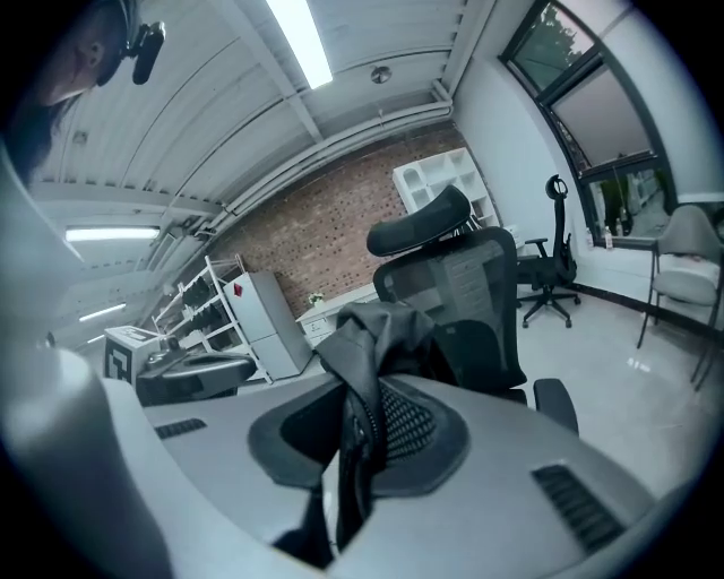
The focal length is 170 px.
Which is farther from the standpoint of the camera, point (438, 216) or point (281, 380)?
point (281, 380)

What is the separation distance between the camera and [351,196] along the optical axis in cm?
206.8

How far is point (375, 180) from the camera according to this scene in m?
1.997

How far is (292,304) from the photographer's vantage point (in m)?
2.456

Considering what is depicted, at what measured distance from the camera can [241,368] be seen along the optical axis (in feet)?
0.496

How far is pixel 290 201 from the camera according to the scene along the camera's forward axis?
2.154 m

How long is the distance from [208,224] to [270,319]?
68.21 inches

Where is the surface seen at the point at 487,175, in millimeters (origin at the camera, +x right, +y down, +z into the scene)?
(1636, -1454, 1704)

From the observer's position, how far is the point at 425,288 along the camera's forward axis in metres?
0.605

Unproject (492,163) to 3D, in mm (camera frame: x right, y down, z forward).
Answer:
(1588, -1502, 1499)

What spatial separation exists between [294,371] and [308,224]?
6.505 feet

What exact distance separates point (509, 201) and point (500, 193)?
0.556 ft

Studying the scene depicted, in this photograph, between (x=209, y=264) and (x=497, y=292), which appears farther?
(x=209, y=264)

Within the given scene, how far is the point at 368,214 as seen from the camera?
6.874 ft

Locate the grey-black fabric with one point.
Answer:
(368, 338)

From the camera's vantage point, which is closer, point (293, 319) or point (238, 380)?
point (238, 380)

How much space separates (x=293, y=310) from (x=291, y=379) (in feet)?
3.256

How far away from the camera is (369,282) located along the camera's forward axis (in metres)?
2.267
